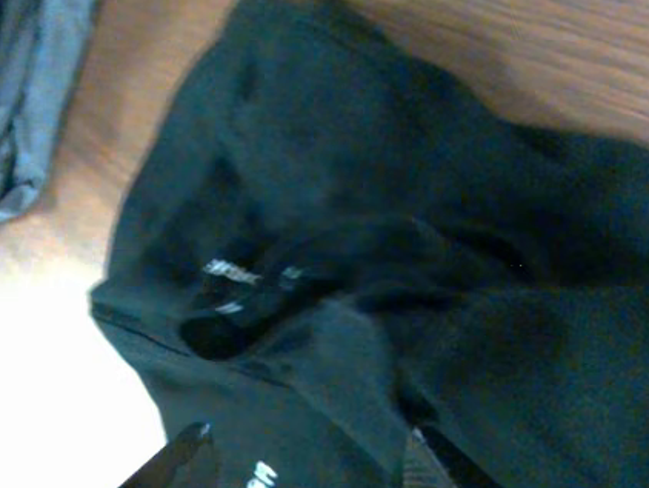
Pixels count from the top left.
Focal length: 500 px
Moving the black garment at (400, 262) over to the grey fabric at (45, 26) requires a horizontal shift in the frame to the left.
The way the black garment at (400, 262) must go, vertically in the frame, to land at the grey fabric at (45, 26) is up.
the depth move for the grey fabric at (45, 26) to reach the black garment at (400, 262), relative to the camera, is closer
